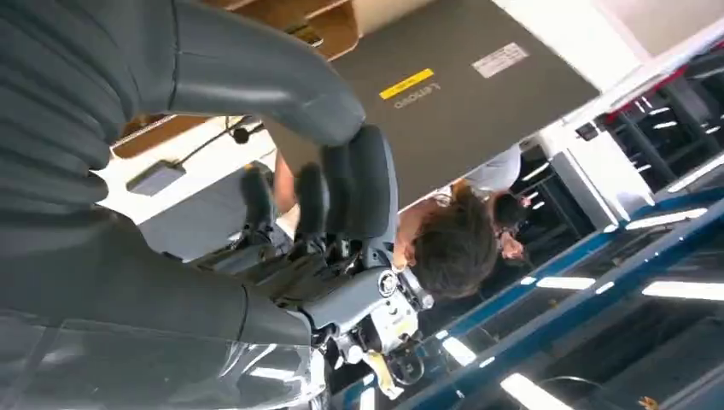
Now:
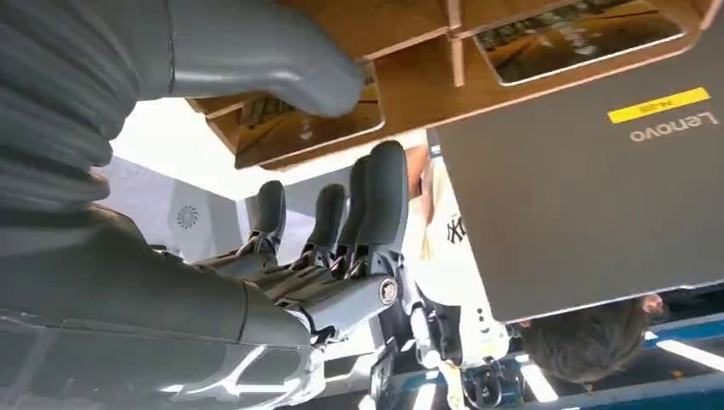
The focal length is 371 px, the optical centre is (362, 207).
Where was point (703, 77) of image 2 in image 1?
[425, 59]
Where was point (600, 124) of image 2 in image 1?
[376, 102]
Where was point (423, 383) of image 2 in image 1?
[362, 391]
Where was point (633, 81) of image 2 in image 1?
[391, 70]
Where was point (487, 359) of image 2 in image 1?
[402, 336]
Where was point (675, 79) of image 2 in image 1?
[414, 65]
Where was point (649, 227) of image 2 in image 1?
[413, 159]
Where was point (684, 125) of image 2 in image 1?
[423, 93]
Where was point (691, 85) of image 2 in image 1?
[421, 68]
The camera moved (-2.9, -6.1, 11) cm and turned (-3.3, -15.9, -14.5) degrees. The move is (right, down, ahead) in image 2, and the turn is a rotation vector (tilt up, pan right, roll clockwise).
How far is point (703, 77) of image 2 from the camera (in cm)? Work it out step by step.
In image 1: (425, 59)
Lens distortion: small
Without the rotation = (425, 59) rotated by (3.3, 15.9, 14.5) degrees = (586, 53)
Parallax in x = 586 - 703 = -117 px
Pixels from centre = 586 - 362 = 224 px
Depth = (focal length * move right - pixels from centre * move ahead) / parallax = (371 * (-2.9) - 224 * 11) / (-117) = (-1075.9 - 2464) / (-117) = -3539.9 / (-117) = 30.3 cm
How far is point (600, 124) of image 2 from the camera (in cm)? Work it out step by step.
In image 1: (376, 102)
Lens distortion: small
Without the rotation = (376, 102) rotated by (3.3, 15.9, 14.5) degrees = (515, 92)
Parallax in x = 515 - 600 = -85 px
Pixels from centre = 515 - 362 = 153 px
Depth = (focal length * move right - pixels from centre * move ahead) / parallax = (371 * (-2.9) - 153 * 11) / (-85) = (-1075.9 - 1683) / (-85) = -2758.9 / (-85) = 32.5 cm
